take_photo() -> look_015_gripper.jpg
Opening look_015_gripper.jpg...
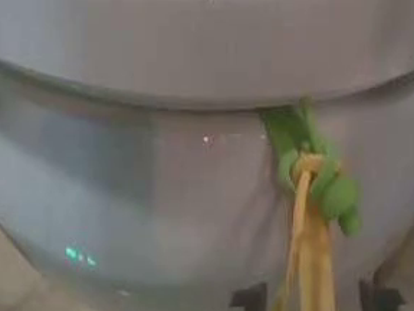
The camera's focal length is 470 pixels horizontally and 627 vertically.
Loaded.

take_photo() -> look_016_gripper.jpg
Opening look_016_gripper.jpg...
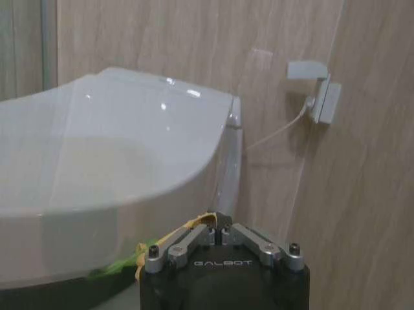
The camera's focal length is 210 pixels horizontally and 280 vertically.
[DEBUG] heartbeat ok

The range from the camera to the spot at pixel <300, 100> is 66.1 centimeters.
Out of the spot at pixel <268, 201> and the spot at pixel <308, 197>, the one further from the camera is the spot at pixel <268, 201>.
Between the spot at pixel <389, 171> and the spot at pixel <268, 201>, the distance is 40.5 centimeters.
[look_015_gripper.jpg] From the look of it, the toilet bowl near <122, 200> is 23.2 centimeters from the camera.
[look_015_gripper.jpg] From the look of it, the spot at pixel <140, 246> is 23.6 centimeters from the camera.
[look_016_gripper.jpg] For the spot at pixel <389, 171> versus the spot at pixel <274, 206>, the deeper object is the spot at pixel <274, 206>.
